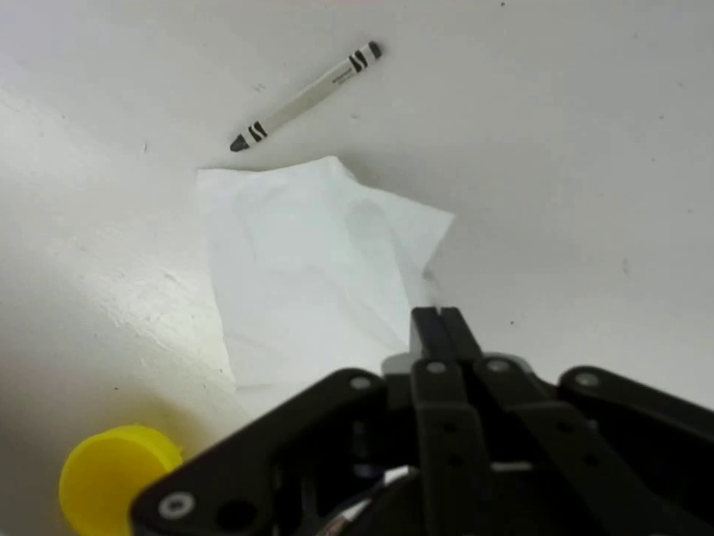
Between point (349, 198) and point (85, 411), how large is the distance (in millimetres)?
196

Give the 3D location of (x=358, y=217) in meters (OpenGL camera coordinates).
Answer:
(0.001, 0.026, -0.279)

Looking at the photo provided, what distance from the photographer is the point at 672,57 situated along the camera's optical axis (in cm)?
26.6

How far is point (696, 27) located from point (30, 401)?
401 millimetres

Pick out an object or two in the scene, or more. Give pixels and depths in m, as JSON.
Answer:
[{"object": "gray crayon", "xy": [306, 96], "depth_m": 0.276}, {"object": "white paper", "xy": [306, 275], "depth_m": 0.289}]

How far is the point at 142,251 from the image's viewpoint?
11.56 inches

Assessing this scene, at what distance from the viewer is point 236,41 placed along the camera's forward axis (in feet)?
0.90

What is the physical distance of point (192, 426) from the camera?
1.005ft

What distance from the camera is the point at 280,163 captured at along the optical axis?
28.2cm

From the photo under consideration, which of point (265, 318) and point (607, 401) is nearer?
point (607, 401)

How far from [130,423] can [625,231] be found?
28.7 cm

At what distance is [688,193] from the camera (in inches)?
10.75

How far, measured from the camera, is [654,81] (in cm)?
26.7

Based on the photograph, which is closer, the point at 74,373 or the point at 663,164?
the point at 663,164

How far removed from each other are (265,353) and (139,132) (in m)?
0.14

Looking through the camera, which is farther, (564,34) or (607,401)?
(564,34)

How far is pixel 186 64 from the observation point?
0.914 feet

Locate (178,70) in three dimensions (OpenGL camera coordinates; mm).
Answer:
(-92, 102, -279)
